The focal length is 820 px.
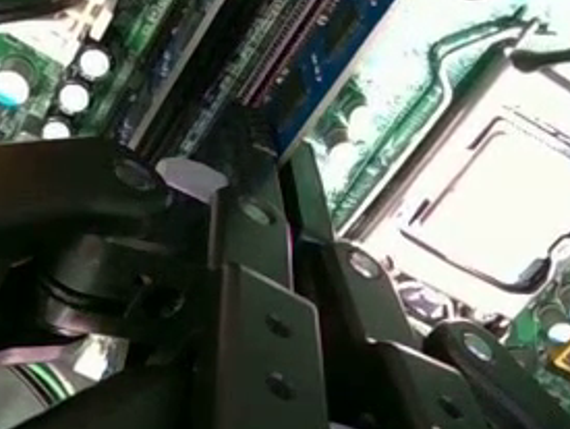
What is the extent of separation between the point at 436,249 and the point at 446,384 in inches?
3.69

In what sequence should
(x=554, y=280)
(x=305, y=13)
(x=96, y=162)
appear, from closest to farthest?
(x=96, y=162) → (x=305, y=13) → (x=554, y=280)

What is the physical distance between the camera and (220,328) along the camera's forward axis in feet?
0.292

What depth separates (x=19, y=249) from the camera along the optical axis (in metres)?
0.097

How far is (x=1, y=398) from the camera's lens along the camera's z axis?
0.224 m

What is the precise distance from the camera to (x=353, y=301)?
4.67 inches

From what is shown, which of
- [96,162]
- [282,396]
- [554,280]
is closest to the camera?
[282,396]

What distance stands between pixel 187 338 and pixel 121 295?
0.044 feet

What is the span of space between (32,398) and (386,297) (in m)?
0.134

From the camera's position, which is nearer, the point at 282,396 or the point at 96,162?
the point at 282,396

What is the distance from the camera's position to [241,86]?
16.8cm

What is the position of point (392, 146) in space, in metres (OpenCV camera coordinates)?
(0.023, -0.015, 0.181)

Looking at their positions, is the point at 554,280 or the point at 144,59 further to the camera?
the point at 554,280

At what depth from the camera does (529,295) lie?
200mm

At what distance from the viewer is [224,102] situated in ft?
0.553

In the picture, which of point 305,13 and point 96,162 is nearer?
point 96,162

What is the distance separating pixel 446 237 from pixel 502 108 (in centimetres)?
3.2

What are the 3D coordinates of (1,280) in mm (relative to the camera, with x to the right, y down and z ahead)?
(-35, 8, 98)

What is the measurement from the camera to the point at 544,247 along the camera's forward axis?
194mm

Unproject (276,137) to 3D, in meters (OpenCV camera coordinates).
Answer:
(-0.002, -0.015, 0.162)

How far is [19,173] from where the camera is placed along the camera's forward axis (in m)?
0.099

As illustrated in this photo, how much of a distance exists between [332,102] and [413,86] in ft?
0.056

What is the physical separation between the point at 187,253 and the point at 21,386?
0.127 m
